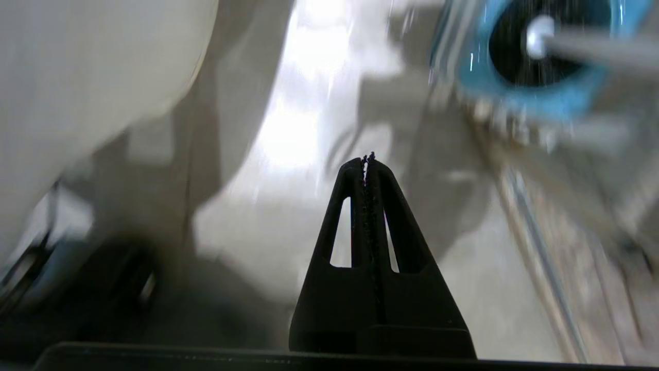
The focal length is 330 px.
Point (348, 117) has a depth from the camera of 0.432 meters.
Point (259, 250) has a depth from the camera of 0.545 meters.
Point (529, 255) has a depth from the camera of 0.466 meters.
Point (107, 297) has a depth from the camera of 0.435 meters.
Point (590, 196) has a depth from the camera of 0.419 meters.
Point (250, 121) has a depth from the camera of 0.443 meters.
